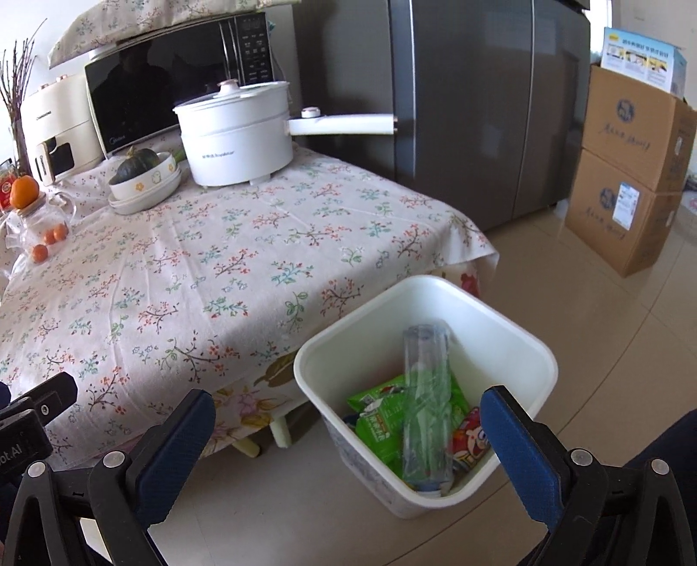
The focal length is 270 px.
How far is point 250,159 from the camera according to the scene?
0.527 metres

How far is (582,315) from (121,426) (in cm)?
98.1

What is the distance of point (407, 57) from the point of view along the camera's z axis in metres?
0.477

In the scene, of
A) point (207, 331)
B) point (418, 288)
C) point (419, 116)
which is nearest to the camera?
point (207, 331)

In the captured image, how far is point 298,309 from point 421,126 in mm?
494

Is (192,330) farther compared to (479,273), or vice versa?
(479,273)

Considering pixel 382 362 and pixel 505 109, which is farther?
pixel 505 109

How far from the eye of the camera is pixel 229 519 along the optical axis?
14.74 inches

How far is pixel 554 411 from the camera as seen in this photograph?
0.493 metres

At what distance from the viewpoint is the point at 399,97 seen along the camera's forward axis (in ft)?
1.838

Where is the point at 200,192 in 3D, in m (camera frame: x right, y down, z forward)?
(-0.311, -0.206, 0.572)

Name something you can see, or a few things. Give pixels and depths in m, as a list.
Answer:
- white bin (488, 337): 0.356 m

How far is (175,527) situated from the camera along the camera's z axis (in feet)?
1.138

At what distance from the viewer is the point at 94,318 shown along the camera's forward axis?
1.029 ft

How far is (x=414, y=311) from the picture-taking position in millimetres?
421

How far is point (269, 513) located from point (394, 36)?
2.968ft

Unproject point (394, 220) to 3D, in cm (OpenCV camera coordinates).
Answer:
(6.4, -9.8, 41.9)

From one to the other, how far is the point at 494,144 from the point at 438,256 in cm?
54.0
